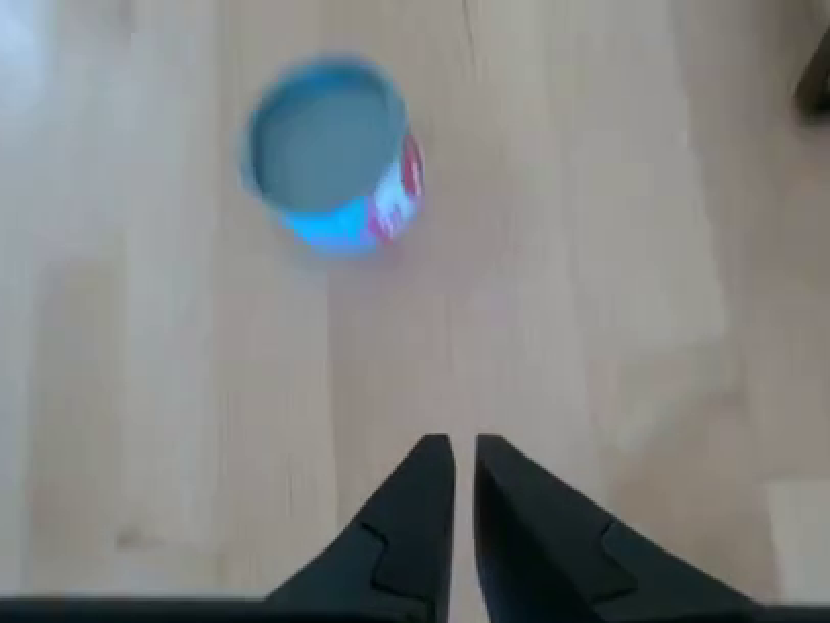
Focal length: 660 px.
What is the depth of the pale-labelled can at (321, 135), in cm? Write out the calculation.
Real size ≈ 7.5 cm
Opposite edges: (272, 88), (410, 221)
Size in the image = √((410 - 272)² + (221 - 88)²) = 192 px
Depth = focal length · real size / size in the image = 660 · 7.5 / 192 = 25.8 cm
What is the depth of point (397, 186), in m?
0.24
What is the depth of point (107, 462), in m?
0.27
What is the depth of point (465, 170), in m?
0.26
